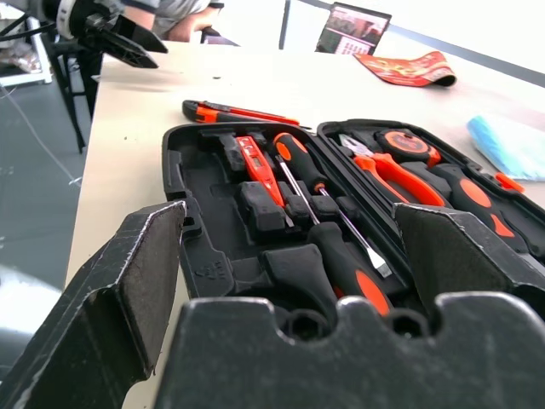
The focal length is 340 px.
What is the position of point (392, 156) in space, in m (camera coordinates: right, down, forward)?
(0.122, -0.045, 0.338)

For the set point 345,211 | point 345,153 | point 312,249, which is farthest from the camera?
point 345,153

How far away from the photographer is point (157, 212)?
8.2 cm

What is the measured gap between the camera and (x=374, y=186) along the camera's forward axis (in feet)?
0.881

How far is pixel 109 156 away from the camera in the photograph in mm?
302

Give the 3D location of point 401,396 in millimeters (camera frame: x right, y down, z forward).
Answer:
(16, 23, 40)

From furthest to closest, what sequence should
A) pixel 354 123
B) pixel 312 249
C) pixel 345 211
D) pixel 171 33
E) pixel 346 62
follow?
pixel 171 33 > pixel 346 62 > pixel 354 123 > pixel 345 211 > pixel 312 249

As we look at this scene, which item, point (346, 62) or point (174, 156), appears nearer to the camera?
point (174, 156)

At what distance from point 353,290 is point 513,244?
0.455 ft

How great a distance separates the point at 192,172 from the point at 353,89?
0.406 metres

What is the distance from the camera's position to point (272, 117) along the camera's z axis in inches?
15.58

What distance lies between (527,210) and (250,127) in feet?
0.836

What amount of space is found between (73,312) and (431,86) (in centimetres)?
75.6

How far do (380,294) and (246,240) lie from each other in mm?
91

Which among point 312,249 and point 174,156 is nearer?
point 312,249

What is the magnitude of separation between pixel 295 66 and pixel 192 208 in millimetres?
514

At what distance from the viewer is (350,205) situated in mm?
253

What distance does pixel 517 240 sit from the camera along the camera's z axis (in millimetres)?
242

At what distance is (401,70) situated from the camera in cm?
72.7

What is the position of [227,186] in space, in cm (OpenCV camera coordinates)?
(-3.4, -1.2, 27.6)

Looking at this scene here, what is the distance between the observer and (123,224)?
0.246 feet

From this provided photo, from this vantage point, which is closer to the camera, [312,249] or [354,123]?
[312,249]

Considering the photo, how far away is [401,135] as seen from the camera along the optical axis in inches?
14.47
